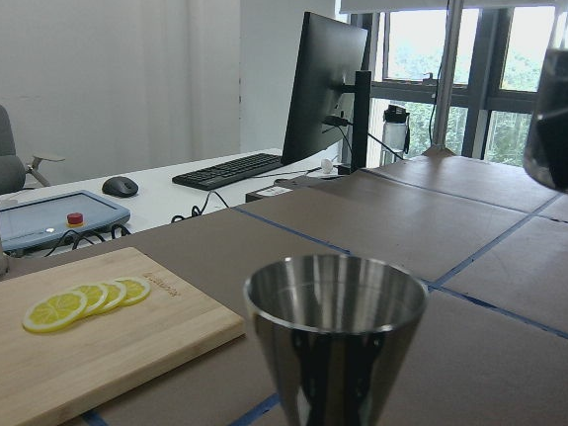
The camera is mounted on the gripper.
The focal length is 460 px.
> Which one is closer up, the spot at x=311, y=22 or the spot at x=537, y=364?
the spot at x=537, y=364
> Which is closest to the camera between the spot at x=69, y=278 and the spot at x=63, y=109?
the spot at x=69, y=278
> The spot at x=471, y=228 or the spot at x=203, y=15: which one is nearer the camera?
the spot at x=471, y=228
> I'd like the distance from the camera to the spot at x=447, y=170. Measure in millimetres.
approximately 1170 millimetres
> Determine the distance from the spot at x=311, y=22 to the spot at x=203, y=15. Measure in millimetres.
approximately 1716 millimetres
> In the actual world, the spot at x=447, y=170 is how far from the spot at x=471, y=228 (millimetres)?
approximately 435 millimetres
